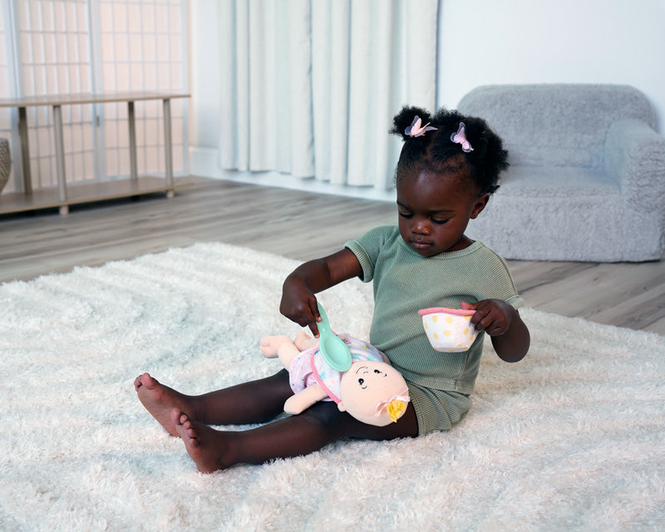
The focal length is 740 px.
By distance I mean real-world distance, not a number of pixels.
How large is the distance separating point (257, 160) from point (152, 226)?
3.80 feet

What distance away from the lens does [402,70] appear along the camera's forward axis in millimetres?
3621

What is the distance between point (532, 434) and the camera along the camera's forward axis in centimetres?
130

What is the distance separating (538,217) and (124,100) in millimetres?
2032

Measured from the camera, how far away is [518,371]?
1.60 metres

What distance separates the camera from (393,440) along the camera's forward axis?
1.27m

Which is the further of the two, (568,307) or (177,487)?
(568,307)

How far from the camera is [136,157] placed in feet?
13.5

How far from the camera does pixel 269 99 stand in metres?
4.07

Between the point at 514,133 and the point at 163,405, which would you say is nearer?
the point at 163,405

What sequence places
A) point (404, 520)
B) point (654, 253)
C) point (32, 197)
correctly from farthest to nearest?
point (32, 197)
point (654, 253)
point (404, 520)

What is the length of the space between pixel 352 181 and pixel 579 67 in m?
1.20

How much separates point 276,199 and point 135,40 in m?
1.26

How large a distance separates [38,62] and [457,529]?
3.44 metres

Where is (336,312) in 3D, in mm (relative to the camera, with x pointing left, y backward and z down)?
(-10, -2020, 126)

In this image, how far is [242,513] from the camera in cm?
103

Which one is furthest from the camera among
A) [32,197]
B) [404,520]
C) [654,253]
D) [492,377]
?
[32,197]

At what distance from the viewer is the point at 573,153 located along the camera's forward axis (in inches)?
117

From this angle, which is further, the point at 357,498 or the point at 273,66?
the point at 273,66

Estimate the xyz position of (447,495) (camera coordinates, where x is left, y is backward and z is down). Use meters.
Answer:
(-0.17, -1.09, 0.34)

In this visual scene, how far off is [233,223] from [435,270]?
2.08m

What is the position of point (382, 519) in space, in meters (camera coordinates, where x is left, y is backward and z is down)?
(-0.07, -1.04, 0.36)

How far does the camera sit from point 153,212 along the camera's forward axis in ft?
11.4
